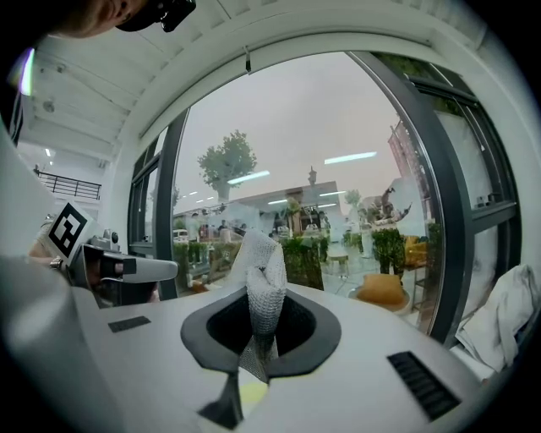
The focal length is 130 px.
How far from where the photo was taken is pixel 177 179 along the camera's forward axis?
860mm

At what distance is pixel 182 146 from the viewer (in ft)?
2.967

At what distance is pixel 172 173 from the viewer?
2.736ft

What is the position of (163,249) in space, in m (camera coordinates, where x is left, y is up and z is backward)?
(0.724, -0.223, -0.713)

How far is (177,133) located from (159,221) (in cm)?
78.1

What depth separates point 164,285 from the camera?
2.161 feet

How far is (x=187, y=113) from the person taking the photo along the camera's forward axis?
36.88 inches

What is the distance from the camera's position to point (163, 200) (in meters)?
0.755

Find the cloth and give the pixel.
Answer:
[264, 271]

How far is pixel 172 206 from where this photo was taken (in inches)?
31.88

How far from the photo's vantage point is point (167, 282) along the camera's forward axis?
0.686m

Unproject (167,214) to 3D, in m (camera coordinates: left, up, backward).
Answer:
(0.730, 0.015, -0.777)
